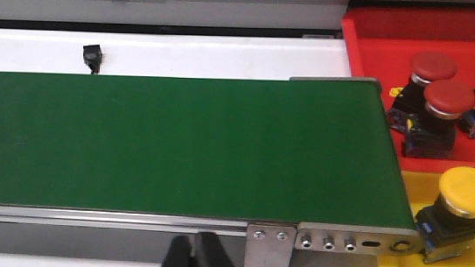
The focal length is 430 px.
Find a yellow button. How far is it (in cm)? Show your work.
Location: (458, 179)
Edge pixels: (457, 167), (457, 214)
Apparent size = 214 − 167 = 47 px
Real size ≈ 3.4 cm
Distance from the camera = focal length × real size / apparent size = 430 × 3.4 / 47 = 31.1 cm
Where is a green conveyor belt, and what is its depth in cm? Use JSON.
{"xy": [240, 149], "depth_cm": 33.1}
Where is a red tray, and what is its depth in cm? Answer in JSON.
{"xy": [382, 37], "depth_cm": 52.7}
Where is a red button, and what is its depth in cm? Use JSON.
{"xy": [431, 66], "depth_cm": 37.2}
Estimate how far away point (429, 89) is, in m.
0.353
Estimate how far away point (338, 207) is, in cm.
29.1
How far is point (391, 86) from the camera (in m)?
0.475
